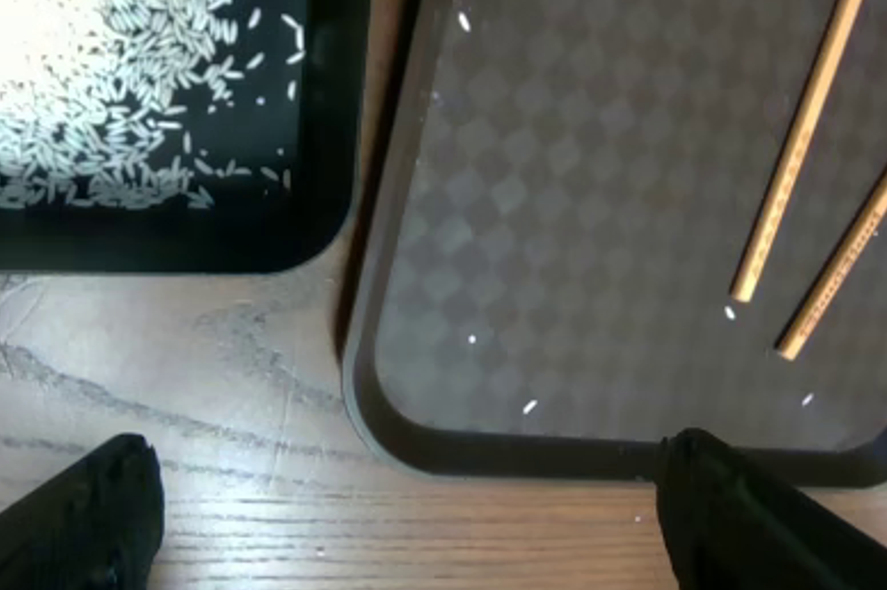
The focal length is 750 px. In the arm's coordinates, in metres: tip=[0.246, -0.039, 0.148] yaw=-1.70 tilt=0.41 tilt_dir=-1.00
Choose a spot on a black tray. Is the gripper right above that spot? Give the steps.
Black tray: pixel (268, 229)
Spot straight below the gripper: (264, 245)
Offset right in the picture ≈ 0.004 m
Offset up in the picture ≈ 0.000 m
Picture right, in the arm's axes = (cos(yaw), sin(yaw)) = (cos(-1.70), sin(-1.70)) = (-0.129, -0.992)
Picture up, in the arm's axes = (-sin(yaw), cos(yaw)) = (0.992, -0.129)
Move = offset right × picture right + offset up × picture up = 0.004 × (-0.129, -0.992) + 0.000 × (0.992, -0.129) = (-0.001, -0.004) m
New position = tip + move = (0.246, -0.039) + (-0.001, -0.004) = (0.245, -0.043) m
Distance to move = √((-0.001)² + (-0.004)²) = 0.004 m
Lined up (within 0.02 m)? 0.004 < 0.02, so yes
